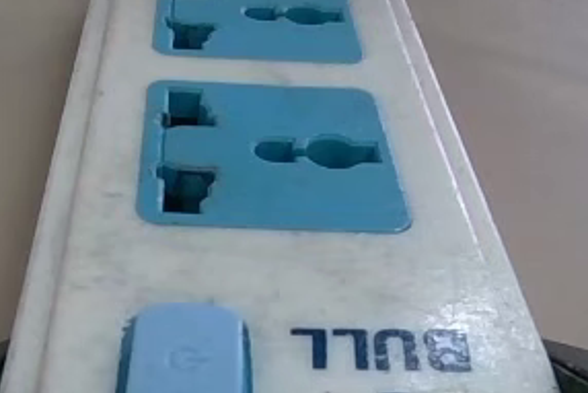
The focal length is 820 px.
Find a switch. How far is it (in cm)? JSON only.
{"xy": [188, 375], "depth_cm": 7.4}
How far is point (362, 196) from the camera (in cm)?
9.9
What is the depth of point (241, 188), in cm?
10.0
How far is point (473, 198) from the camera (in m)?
0.10
